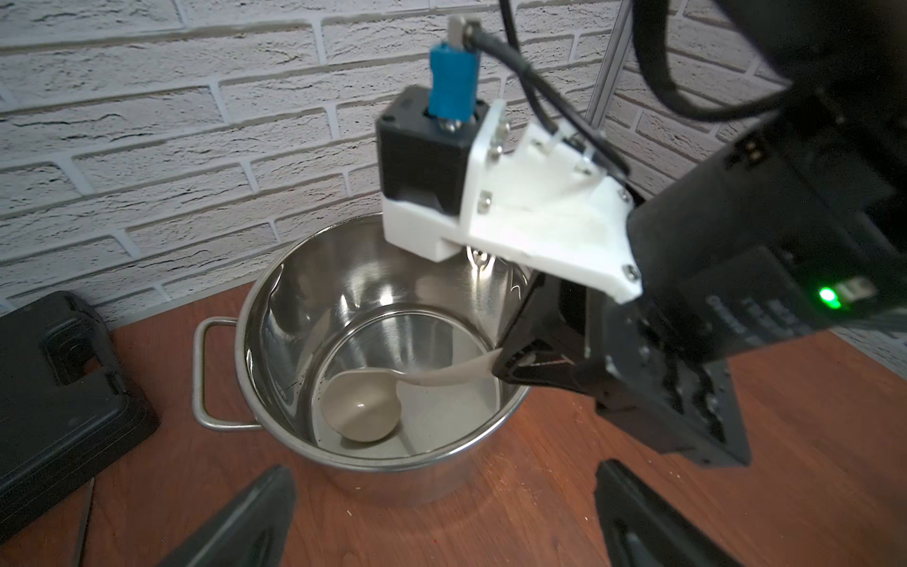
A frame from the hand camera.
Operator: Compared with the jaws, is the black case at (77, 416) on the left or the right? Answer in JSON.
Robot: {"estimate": "left"}
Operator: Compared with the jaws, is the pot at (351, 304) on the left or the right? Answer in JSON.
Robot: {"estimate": "left"}
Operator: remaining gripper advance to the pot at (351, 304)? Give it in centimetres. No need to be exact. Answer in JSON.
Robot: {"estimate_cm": 29}
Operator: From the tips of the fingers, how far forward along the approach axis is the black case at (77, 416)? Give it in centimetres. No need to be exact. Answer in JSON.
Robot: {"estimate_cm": 17}
